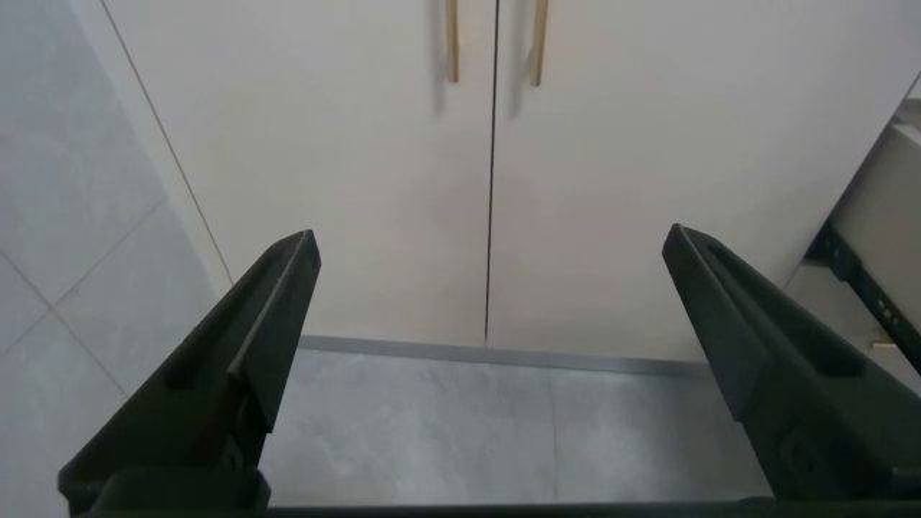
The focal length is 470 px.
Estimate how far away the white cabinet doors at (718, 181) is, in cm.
53.2
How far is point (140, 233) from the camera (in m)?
0.604
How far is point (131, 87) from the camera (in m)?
0.541
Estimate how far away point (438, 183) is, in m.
0.589
